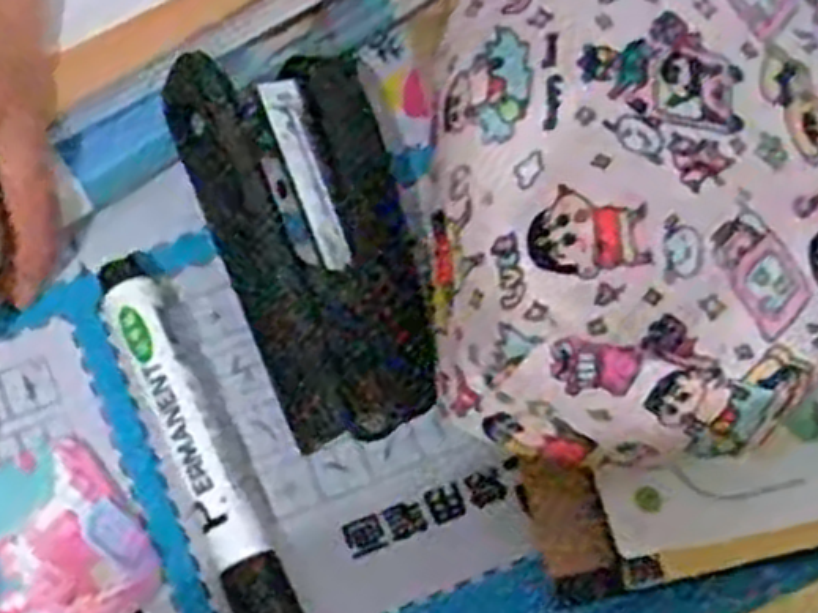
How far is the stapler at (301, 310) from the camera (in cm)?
33.6
